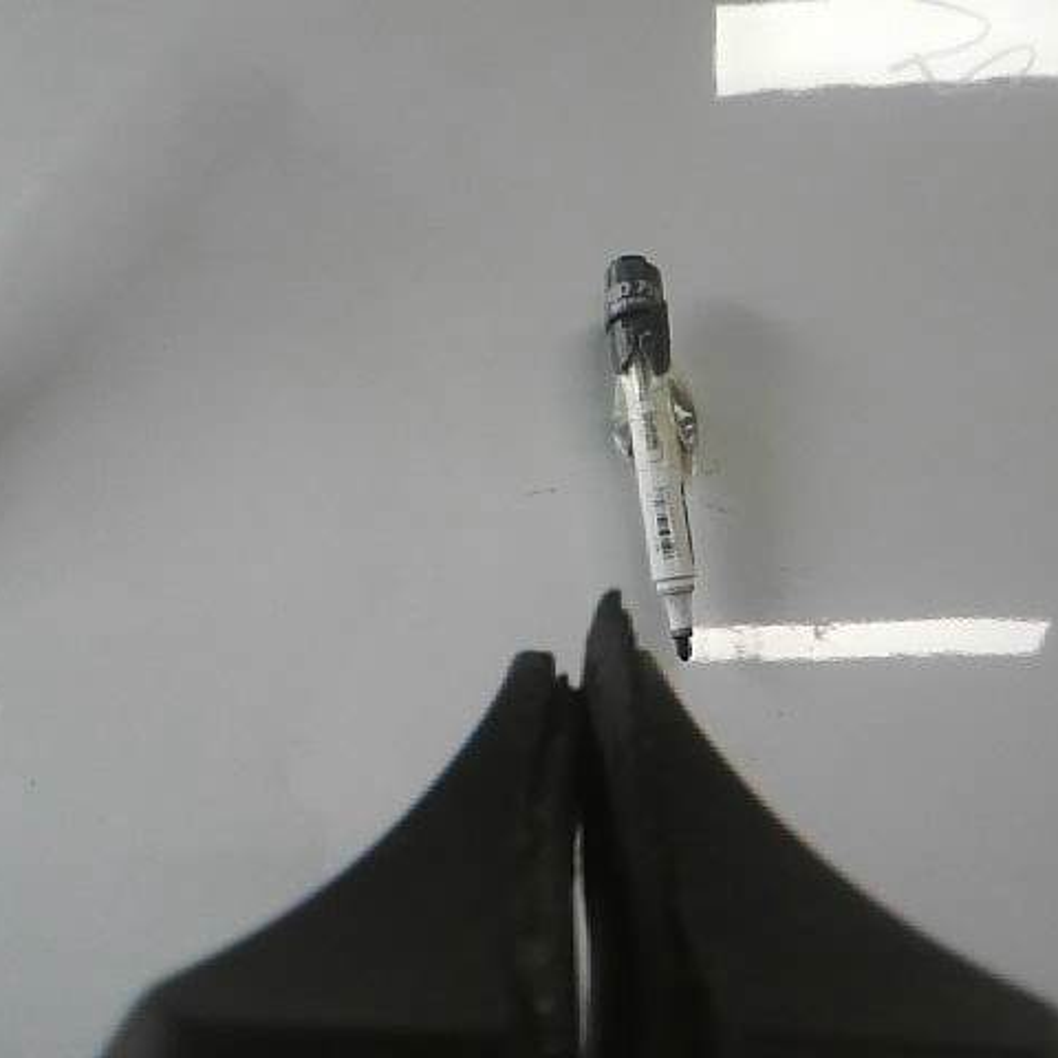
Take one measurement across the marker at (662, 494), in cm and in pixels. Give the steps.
True size: about 13.2 cm
Opposite edges: (639, 257), (678, 654)
Size in pixels = sqrt((678 - 639)^2 + (654 - 257)^2) = 399 px
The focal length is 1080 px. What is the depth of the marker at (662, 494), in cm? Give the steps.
Depth = focal length * true size / size in pixels = 1080 * 13.2 / 399 = 35.7 cm
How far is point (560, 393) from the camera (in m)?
0.38
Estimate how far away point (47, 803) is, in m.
0.35
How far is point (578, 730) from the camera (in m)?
0.11
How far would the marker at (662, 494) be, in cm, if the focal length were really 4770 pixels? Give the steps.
Depth = focal length * true size / size in pixels = 4770 * 13.2 / 399 = 157.8 cm
